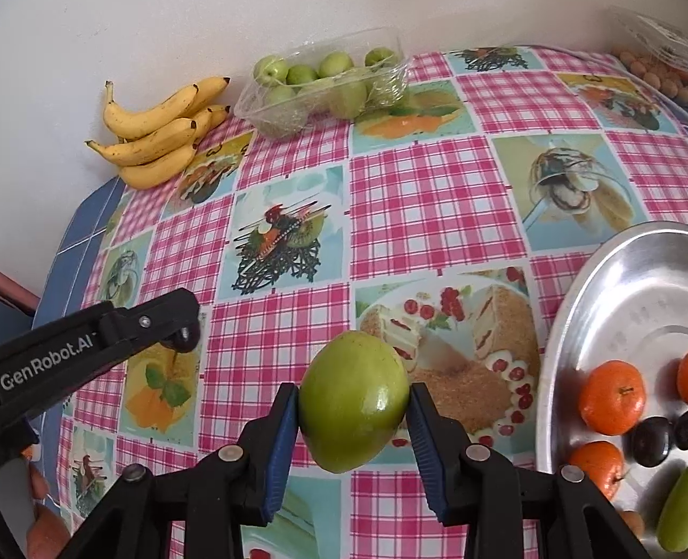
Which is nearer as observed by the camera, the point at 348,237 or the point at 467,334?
the point at 467,334

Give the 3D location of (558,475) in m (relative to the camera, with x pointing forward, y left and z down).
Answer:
(0.058, -0.054, 0.048)

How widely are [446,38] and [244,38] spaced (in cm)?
25.5

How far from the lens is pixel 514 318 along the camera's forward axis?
0.175 metres

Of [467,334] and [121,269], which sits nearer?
[467,334]

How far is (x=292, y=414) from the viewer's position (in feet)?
0.332

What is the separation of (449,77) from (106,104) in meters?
0.469

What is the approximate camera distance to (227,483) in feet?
0.204

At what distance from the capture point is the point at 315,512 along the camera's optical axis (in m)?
0.159

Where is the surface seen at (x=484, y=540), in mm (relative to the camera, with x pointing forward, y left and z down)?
(42, -26, 48)

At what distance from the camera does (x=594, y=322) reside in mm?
149

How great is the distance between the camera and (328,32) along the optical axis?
1.065 ft

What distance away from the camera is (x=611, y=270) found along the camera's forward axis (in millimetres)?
143

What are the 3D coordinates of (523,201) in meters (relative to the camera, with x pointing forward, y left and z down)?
(0.206, -0.128, -0.059)

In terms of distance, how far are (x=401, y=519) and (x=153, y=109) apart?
51.0 centimetres

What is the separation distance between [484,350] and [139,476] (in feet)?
0.575

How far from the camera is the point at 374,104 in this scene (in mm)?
283

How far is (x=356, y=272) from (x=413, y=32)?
329 mm

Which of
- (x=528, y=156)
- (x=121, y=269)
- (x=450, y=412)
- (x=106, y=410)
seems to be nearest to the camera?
(x=450, y=412)

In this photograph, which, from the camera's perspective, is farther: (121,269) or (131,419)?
(121,269)

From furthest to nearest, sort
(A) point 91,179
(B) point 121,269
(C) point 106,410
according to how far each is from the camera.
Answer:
(A) point 91,179, (B) point 121,269, (C) point 106,410

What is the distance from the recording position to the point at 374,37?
0.313 m

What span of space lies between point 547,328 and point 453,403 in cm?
7.2
